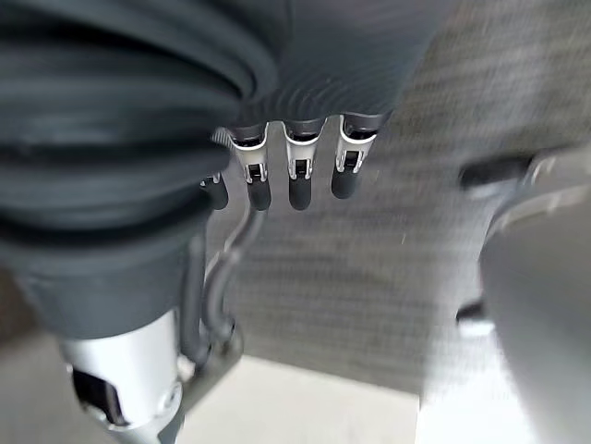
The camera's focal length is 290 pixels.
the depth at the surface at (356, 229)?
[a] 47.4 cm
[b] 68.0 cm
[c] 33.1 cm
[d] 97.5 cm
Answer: b
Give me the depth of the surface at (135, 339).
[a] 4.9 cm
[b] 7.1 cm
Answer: b
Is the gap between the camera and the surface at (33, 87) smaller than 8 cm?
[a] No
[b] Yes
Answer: b
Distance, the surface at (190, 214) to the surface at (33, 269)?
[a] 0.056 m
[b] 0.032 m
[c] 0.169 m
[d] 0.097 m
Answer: b
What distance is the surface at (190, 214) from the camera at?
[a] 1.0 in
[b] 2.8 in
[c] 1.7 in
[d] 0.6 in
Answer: b
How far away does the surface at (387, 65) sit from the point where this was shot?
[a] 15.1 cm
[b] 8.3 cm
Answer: b
